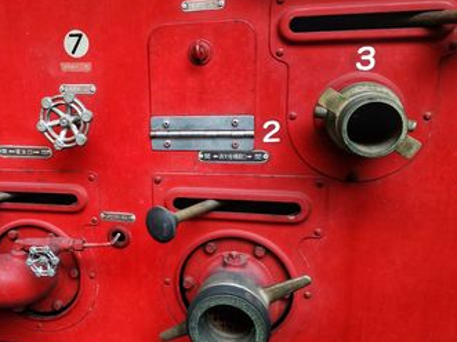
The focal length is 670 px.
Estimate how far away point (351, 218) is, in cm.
87.8
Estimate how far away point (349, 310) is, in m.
0.90
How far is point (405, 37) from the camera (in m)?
0.81
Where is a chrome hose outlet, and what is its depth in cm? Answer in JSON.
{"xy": [232, 316], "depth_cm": 89.2}
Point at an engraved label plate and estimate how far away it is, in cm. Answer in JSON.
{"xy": [234, 156], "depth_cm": 90.0}
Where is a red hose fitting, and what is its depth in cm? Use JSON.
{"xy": [14, 282], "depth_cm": 94.3}
